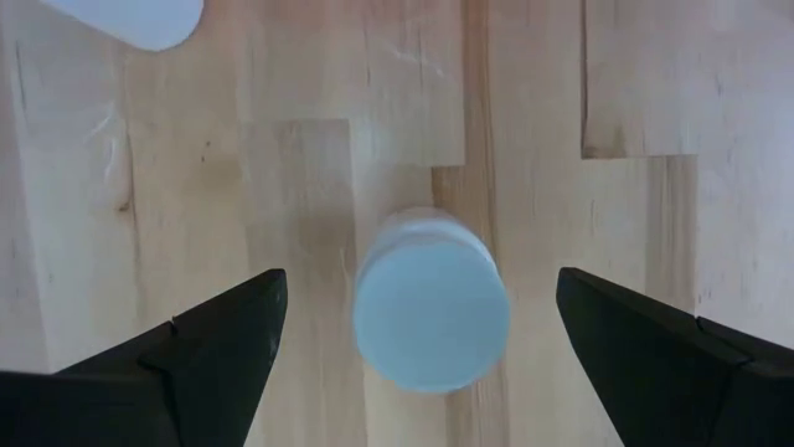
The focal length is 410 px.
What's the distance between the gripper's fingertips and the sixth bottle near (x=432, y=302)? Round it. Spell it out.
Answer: Two centimetres.
